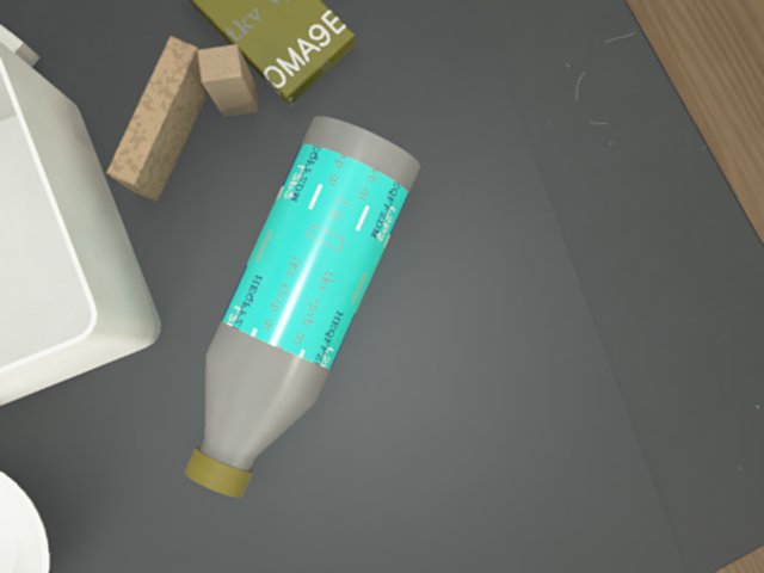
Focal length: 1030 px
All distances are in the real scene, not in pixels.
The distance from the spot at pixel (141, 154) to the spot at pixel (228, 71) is 5.8 cm.
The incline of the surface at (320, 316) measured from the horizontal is 34 deg.
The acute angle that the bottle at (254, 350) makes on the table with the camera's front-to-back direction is 26 deg.
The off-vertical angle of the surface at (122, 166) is 90 deg.
